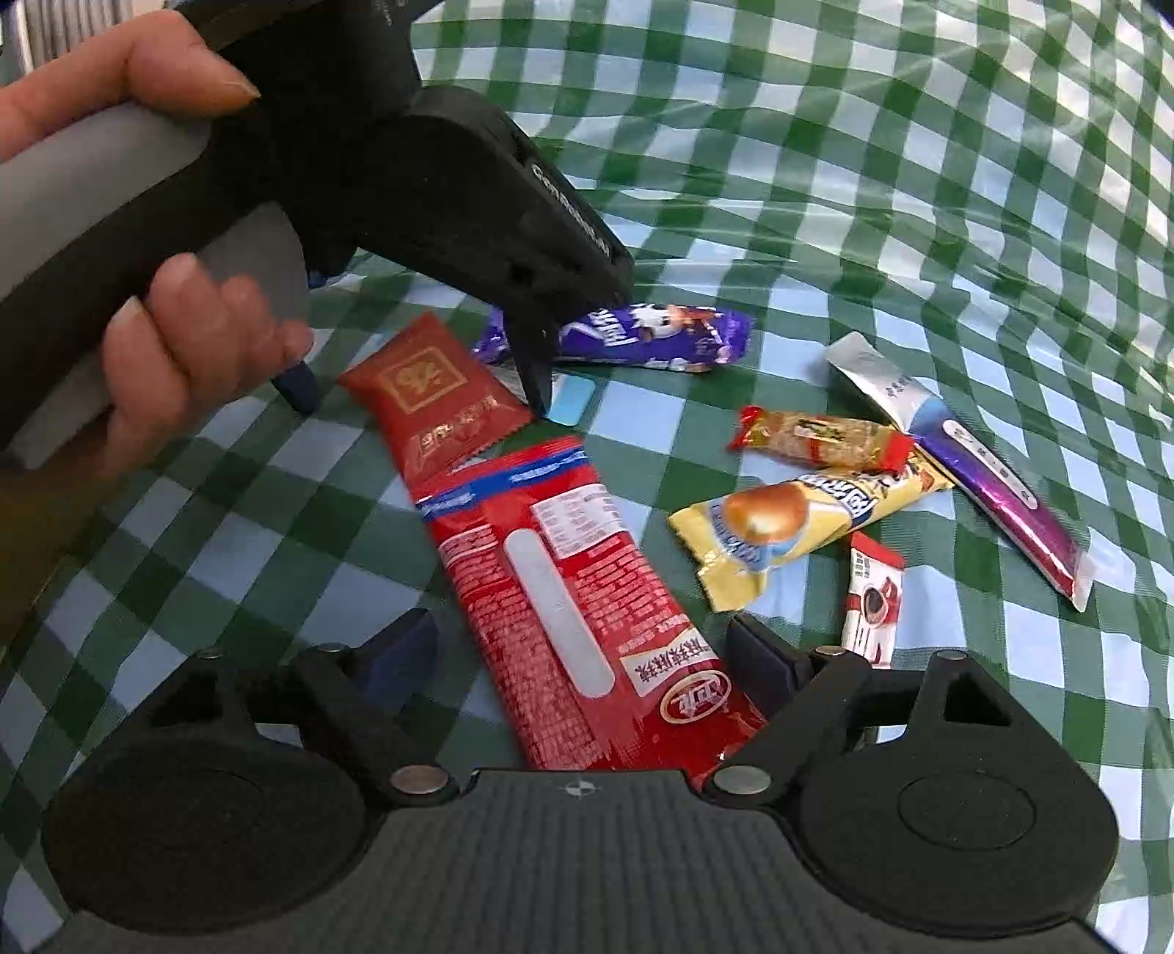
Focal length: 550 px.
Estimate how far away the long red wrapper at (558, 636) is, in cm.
16.0
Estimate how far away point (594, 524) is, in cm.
17.4
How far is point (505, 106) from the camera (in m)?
0.351
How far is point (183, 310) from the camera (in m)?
0.088
